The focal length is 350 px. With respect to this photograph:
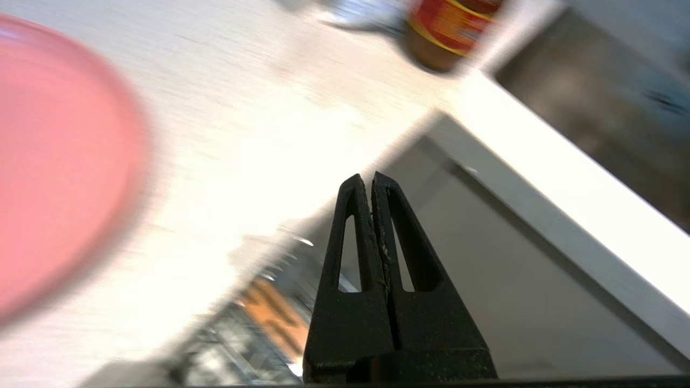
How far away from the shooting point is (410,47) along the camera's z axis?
351 millimetres

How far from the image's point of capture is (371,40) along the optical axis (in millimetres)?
337

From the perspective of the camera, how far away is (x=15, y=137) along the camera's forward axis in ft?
0.694

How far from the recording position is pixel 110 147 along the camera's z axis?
0.225 metres

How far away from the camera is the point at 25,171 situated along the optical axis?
8.04 inches

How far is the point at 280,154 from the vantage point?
10.33 inches

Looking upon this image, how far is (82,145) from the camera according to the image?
22.1 centimetres

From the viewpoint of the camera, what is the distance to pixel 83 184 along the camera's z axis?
21.0 centimetres

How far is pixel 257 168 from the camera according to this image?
252mm
